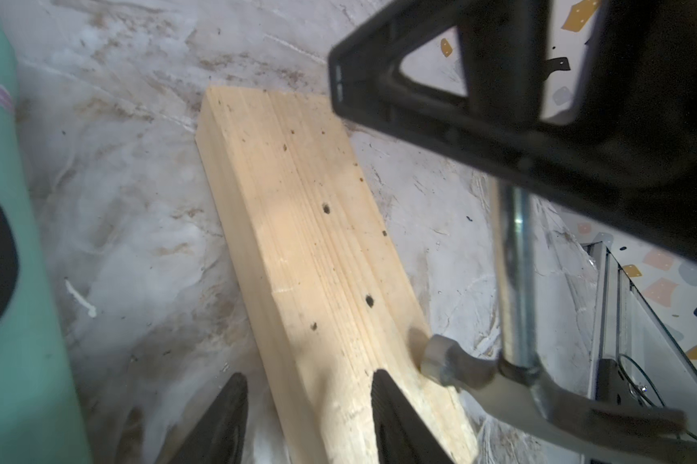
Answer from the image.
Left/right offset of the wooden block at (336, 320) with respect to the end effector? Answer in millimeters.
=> 12 millimeters to the right.
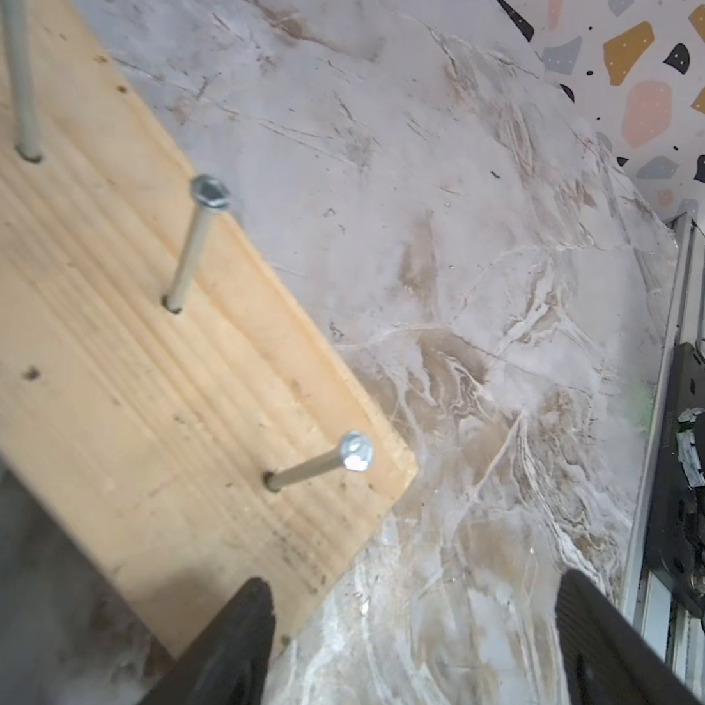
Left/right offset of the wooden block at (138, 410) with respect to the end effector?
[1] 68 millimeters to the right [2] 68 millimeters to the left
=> [2]
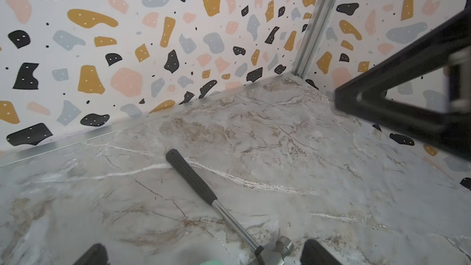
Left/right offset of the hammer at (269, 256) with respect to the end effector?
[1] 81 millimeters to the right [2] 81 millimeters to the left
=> [1]
